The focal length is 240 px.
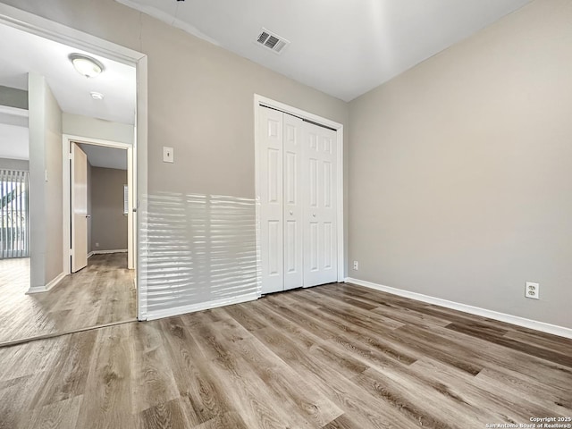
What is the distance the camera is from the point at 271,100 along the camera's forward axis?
8.90 ft

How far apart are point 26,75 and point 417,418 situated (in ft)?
15.3

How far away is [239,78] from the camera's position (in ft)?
8.21

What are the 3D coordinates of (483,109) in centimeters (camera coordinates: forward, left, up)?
(215, -174, 92)

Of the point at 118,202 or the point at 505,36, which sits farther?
the point at 118,202

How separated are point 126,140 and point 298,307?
4.07m

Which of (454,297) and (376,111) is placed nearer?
(454,297)

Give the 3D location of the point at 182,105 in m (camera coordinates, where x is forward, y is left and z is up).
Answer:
(2.18, 0.92, 0.97)

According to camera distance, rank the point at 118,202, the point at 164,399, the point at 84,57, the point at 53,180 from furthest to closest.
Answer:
the point at 118,202
the point at 53,180
the point at 84,57
the point at 164,399

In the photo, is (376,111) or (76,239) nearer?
(376,111)

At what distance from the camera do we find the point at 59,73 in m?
2.81

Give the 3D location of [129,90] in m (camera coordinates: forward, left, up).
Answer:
(3.17, 2.04, 1.61)

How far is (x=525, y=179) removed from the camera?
1929mm

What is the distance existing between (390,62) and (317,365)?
292 centimetres

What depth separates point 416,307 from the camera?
92.1 inches

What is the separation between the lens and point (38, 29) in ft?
5.41

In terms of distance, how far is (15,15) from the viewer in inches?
62.4

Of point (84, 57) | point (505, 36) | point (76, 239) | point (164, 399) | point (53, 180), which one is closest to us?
point (164, 399)

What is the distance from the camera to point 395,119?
285 cm

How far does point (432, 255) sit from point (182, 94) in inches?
112

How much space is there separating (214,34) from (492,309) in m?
3.45

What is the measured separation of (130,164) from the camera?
13.8ft

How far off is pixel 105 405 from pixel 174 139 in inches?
72.4
